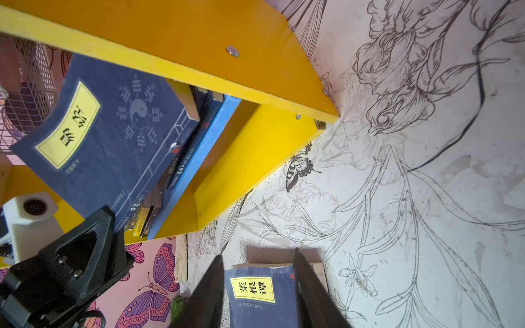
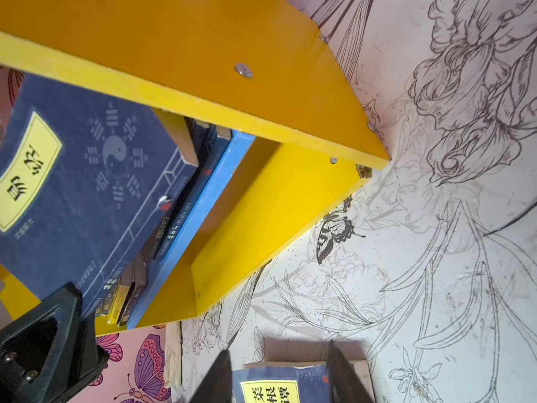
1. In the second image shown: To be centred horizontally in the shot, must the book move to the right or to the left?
Right
